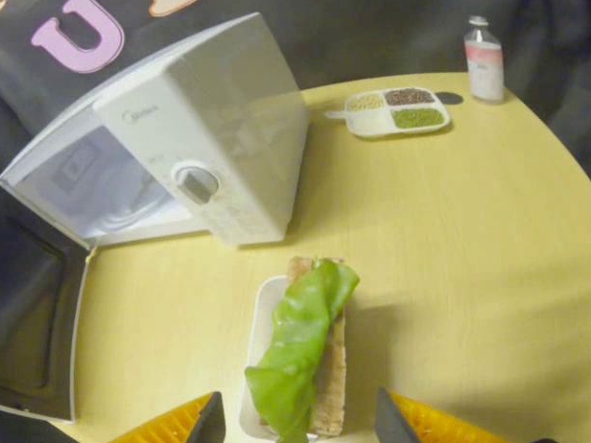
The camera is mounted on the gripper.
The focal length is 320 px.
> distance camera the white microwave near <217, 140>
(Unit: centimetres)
23.6 cm.
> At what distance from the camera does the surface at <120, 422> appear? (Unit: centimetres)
26.3 cm.
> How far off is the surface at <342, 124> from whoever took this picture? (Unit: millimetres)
480 mm.
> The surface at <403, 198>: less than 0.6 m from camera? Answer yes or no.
Yes.
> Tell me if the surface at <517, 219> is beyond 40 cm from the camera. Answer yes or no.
No.
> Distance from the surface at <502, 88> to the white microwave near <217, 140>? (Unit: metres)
0.463 m.
